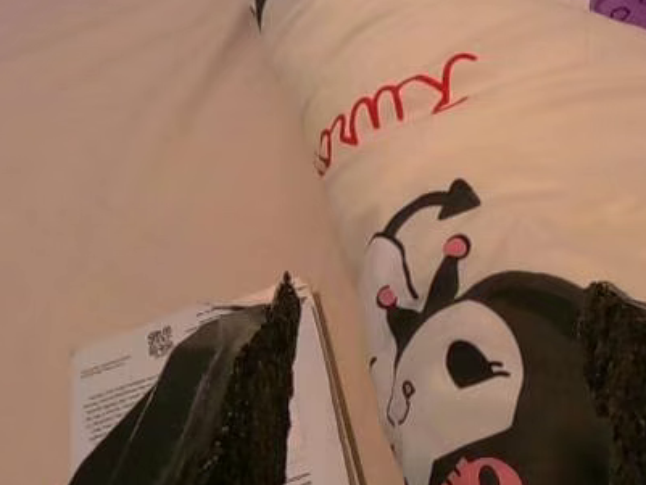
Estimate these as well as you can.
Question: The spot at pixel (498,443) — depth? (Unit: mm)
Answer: 217

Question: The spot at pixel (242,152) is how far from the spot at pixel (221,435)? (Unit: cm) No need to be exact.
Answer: 39

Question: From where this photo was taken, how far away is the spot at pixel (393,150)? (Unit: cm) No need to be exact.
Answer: 33

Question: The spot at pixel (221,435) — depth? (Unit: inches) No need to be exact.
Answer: 3

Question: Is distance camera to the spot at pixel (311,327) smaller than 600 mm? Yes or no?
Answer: yes

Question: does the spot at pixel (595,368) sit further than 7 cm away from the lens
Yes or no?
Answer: yes

